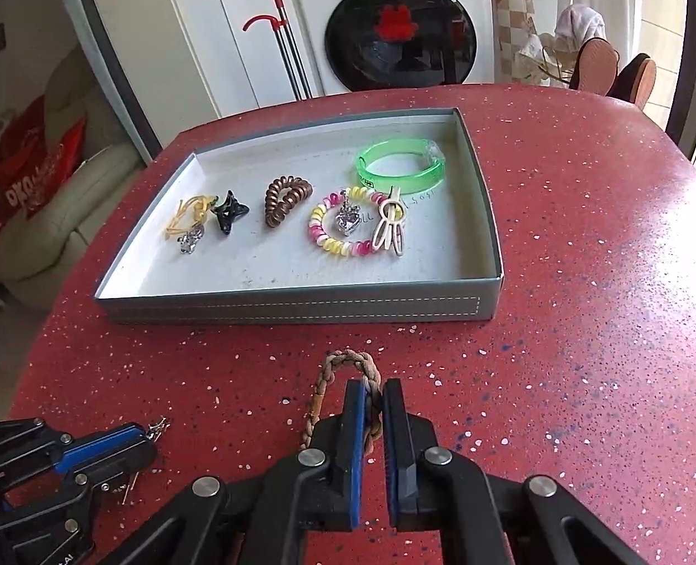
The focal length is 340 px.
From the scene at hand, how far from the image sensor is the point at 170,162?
45.2cm

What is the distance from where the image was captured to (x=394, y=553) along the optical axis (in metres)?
0.116

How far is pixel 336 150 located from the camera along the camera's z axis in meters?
0.326

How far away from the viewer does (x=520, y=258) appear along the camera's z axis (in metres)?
0.202

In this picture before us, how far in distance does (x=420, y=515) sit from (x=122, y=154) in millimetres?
1315

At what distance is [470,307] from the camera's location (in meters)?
0.171

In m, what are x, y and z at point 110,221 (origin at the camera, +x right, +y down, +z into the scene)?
(-0.334, -0.091, 0.391)

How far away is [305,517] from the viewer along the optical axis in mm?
63

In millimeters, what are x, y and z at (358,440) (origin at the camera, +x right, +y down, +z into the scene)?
(2, 42, 85)

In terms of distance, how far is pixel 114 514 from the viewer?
0.474 feet

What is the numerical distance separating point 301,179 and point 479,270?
171 mm

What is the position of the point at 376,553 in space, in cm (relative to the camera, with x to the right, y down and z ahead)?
(1.1, 12.1, 11.7)

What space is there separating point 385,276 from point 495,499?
0.159 metres

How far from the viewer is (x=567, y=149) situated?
10.67 inches

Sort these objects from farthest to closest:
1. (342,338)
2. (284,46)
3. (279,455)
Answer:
(284,46), (342,338), (279,455)

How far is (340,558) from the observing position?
4.66 inches

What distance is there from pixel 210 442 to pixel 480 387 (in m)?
0.152

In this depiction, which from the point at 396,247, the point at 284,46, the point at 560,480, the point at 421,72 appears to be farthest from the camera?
the point at 421,72

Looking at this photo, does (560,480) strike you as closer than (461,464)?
No

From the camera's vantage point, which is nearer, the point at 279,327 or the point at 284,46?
the point at 279,327

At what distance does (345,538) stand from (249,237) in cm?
22.2

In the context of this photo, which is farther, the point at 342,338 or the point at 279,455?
the point at 342,338

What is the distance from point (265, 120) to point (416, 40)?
79.2cm
